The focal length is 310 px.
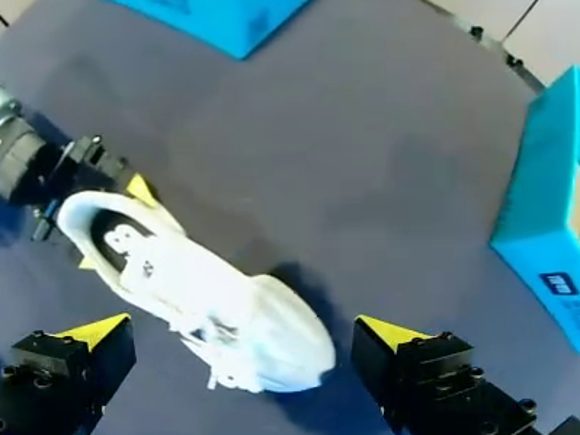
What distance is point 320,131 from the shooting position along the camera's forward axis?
1.169 feet

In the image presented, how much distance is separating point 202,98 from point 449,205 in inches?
13.43

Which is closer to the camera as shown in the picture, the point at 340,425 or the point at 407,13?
the point at 340,425

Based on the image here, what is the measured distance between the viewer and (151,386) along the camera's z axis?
0.292m

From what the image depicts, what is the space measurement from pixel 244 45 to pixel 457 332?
1.477 ft

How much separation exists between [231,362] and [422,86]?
0.415 metres

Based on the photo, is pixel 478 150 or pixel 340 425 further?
pixel 478 150

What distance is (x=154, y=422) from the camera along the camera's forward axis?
0.283m

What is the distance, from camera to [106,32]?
1.209ft

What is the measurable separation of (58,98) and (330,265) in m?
0.459

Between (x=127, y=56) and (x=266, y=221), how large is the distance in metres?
0.324

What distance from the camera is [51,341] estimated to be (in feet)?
0.203

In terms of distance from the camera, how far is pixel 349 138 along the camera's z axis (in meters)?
0.358

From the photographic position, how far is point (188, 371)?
0.300 meters

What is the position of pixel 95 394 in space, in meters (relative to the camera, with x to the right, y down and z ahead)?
(-0.055, 0.054, 0.066)

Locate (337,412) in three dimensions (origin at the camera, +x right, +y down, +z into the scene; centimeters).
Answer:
(6.4, 22.6, 30.3)

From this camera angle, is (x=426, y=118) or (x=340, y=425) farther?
(x=426, y=118)

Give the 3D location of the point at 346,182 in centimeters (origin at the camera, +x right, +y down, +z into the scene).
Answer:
(6.6, -4.0, 34.8)

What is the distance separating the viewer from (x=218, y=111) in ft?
1.158

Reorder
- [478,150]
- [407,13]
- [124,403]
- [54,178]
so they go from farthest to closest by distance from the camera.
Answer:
[407,13] → [478,150] → [124,403] → [54,178]

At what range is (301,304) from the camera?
0.287 meters

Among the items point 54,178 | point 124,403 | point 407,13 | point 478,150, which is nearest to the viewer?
point 54,178

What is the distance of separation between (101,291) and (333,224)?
28.4 centimetres
